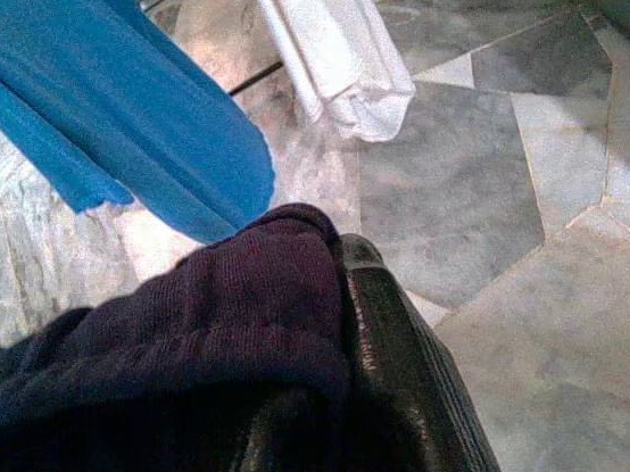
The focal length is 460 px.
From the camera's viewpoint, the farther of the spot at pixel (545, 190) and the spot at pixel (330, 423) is the spot at pixel (545, 190).
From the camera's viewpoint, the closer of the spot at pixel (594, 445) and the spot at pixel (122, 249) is the spot at pixel (594, 445).
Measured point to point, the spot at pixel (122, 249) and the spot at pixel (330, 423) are 109.7 cm apart.
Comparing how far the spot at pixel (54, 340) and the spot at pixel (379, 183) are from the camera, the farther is the spot at pixel (379, 183).
